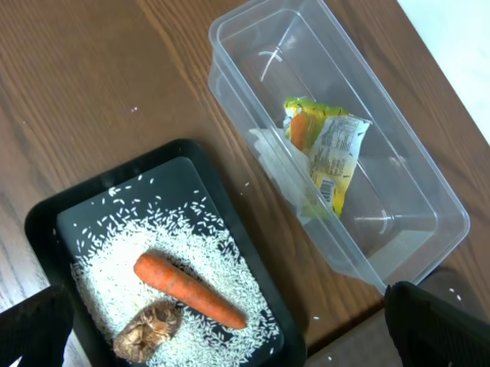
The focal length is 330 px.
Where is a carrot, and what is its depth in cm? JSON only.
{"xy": [156, 271], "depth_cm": 33.2}
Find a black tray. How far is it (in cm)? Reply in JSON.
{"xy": [58, 210], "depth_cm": 34.0}
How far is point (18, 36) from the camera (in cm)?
36.9
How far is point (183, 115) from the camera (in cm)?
39.6
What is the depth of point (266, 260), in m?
0.390
